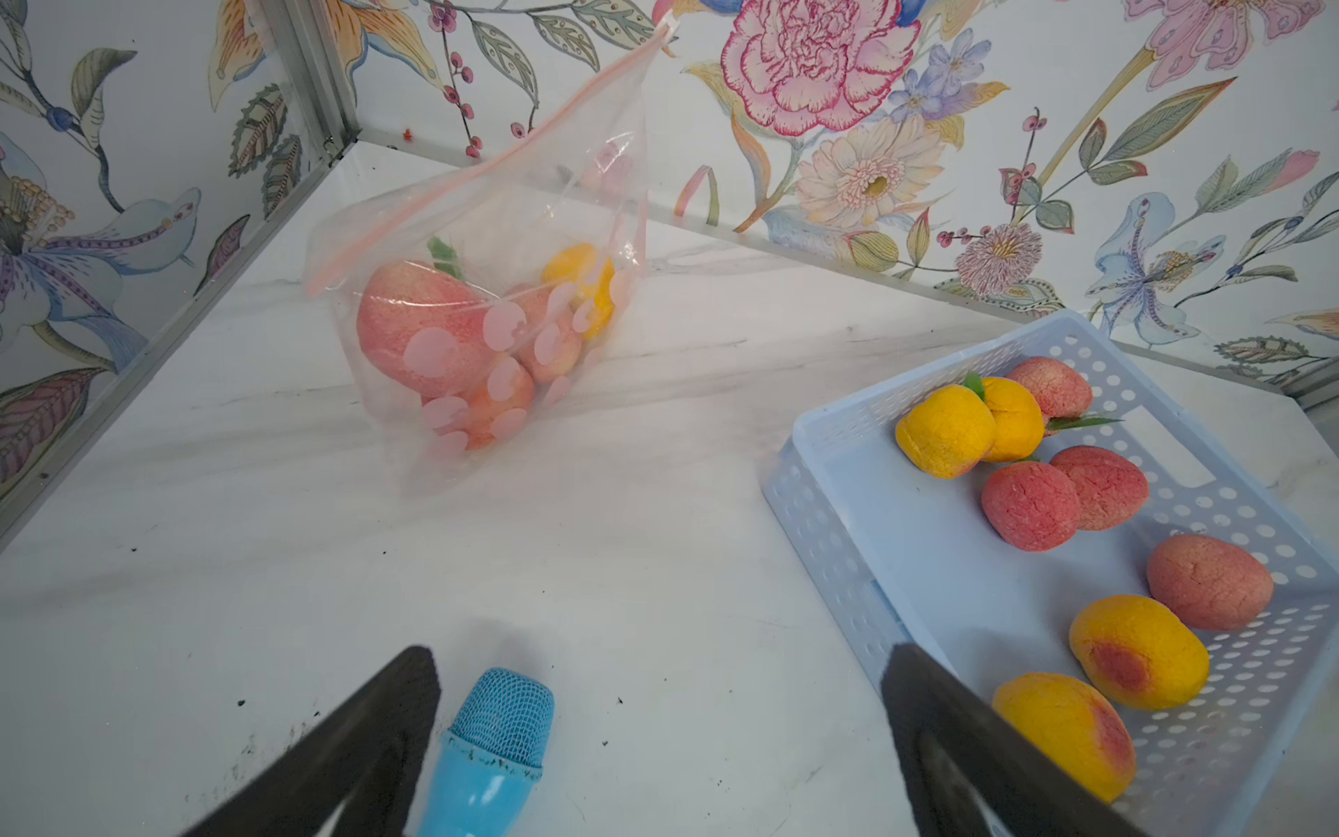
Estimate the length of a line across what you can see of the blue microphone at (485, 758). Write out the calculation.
True size ≈ 4.5 cm
Opposite edges: (441, 747), (542, 773)
Size in the image = √((542 − 441)² + (773 − 747)²) = 104 px
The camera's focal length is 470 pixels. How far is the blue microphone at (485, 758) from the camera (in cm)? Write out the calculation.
Depth = focal length × true size / size in the image = 470 × 4.5 / 104 = 20.3 cm
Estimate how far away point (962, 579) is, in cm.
33.8
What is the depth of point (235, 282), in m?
0.346
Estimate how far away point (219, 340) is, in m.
0.319
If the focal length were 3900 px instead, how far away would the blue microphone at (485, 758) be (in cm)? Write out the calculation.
Depth = focal length × true size / size in the image = 3900 × 4.5 / 104 = 168.8 cm
